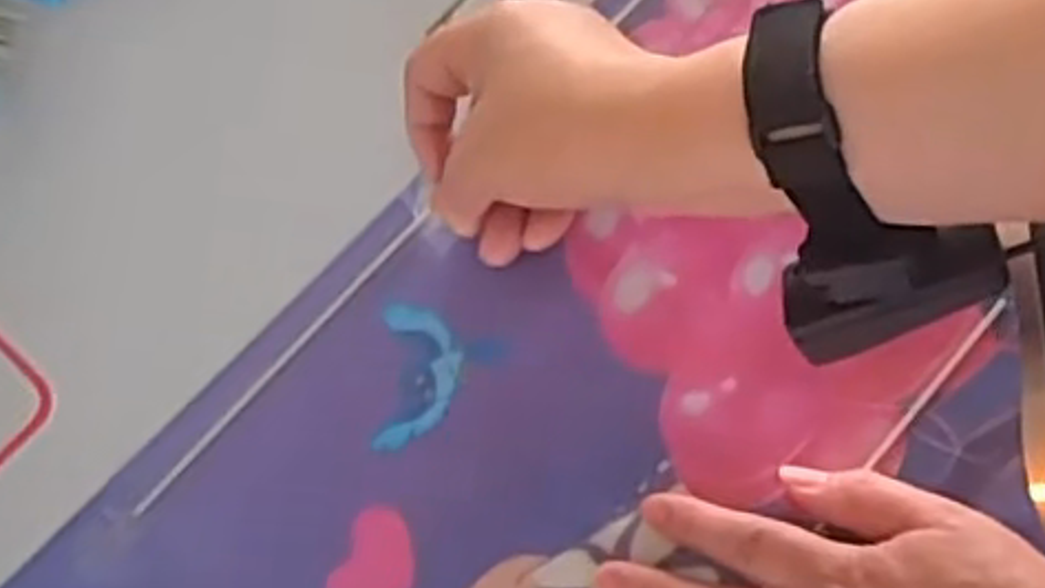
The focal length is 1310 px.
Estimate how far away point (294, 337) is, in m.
0.48
